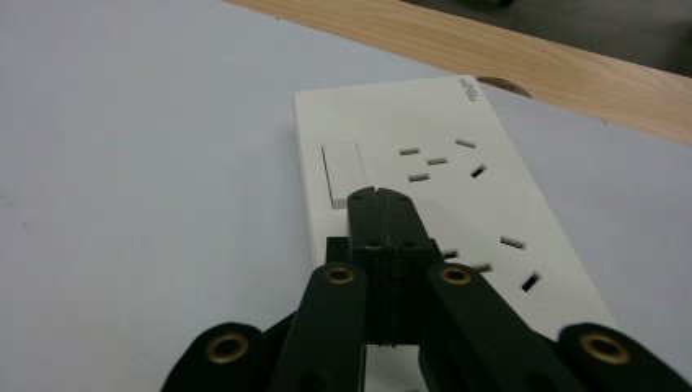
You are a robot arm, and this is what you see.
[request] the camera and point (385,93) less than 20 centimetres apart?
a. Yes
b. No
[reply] a. Yes
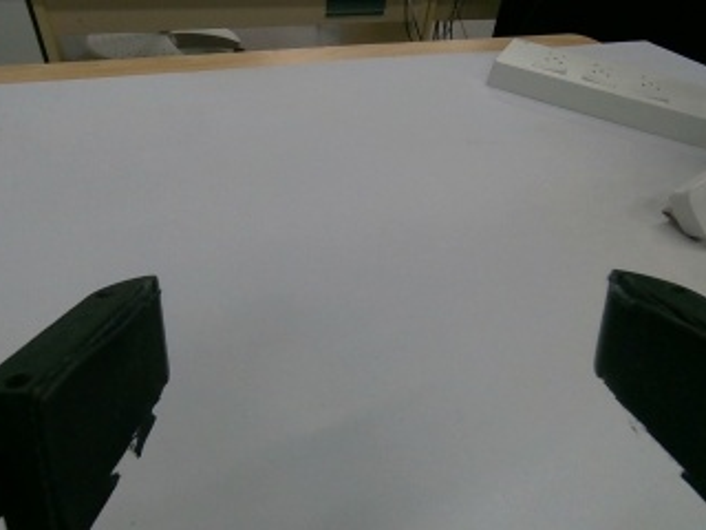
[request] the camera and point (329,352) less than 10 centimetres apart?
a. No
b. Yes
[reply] a. No
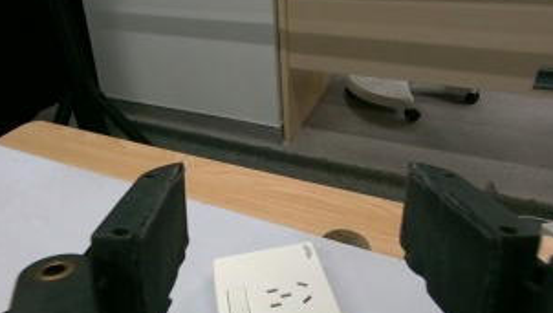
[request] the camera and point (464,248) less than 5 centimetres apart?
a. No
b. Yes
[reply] a. No
